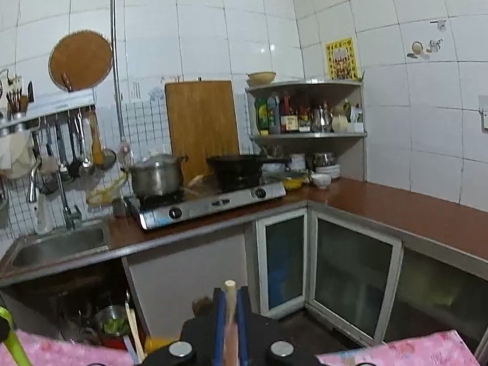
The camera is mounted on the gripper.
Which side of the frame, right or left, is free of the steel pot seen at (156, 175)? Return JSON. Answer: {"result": "right"}
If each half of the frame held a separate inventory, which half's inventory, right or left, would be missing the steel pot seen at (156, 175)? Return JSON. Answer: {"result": "right"}
